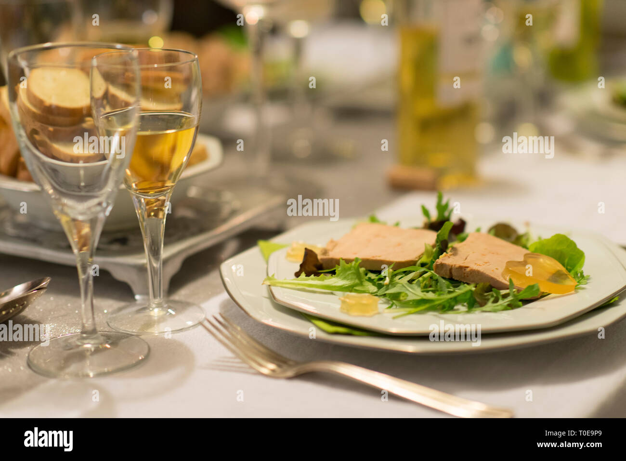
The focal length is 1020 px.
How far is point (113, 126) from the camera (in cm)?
49.4
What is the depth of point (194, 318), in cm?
58.3
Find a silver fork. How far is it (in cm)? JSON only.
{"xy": [345, 369], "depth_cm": 49.7}
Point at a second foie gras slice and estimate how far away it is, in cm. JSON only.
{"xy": [378, 246], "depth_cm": 58.4}
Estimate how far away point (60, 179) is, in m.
0.497
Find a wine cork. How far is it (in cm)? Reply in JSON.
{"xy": [412, 177], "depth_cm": 89.4}
